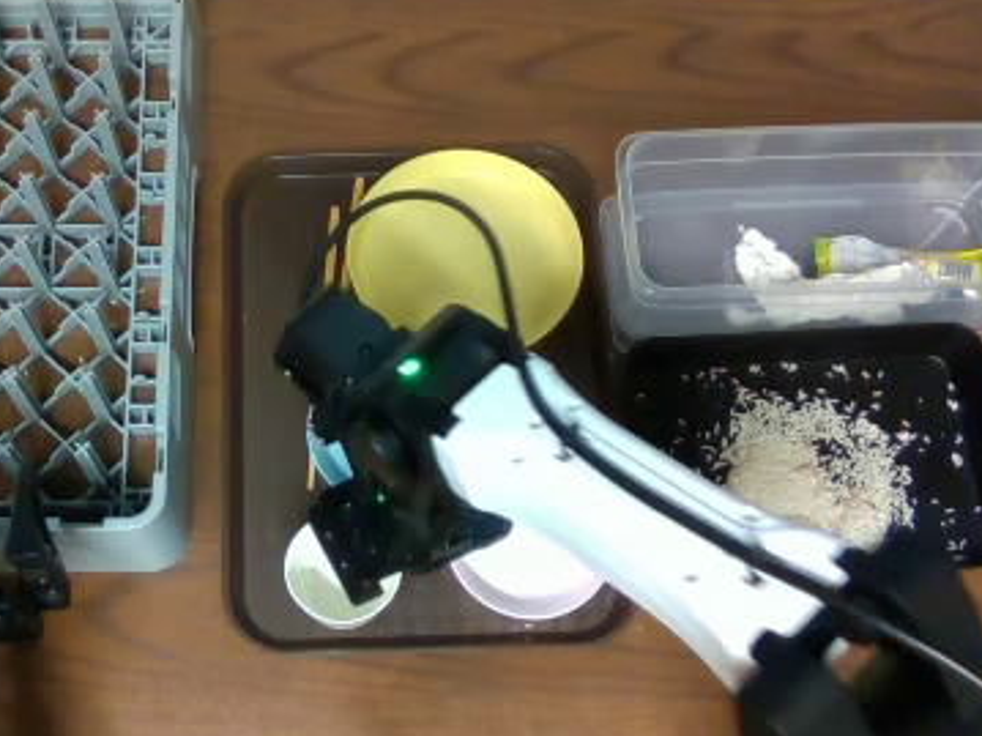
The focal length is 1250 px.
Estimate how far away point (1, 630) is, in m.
0.73
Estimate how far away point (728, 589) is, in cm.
46.5
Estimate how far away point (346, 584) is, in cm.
75.4
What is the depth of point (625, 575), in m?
0.52
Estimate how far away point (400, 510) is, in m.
0.70
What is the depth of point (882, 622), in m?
0.50
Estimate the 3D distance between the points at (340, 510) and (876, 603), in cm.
32.8
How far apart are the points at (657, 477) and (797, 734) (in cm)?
11.7
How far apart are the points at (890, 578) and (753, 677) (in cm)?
6.2
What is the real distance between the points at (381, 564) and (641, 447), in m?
0.24
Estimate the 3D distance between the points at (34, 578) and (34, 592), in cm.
1.8
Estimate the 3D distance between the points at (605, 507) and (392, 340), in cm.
18.6
